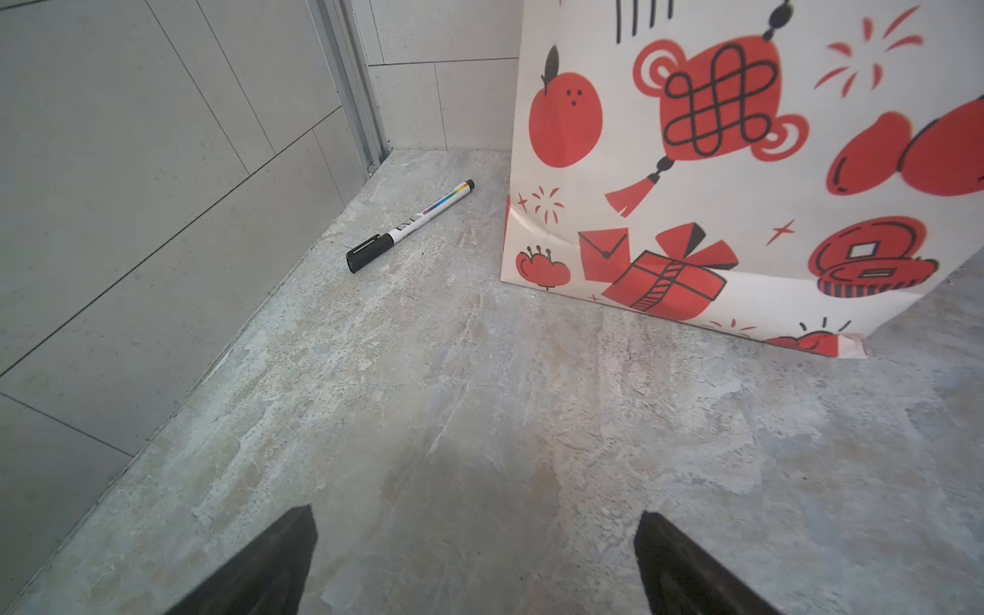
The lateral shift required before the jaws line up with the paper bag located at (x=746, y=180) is 120 mm right.
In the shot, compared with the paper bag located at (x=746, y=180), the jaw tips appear lower.
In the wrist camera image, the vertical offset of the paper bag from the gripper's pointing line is 74 mm up.
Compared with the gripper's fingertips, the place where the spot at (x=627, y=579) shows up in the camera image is lower.
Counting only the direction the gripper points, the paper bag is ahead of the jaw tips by 97 mm.
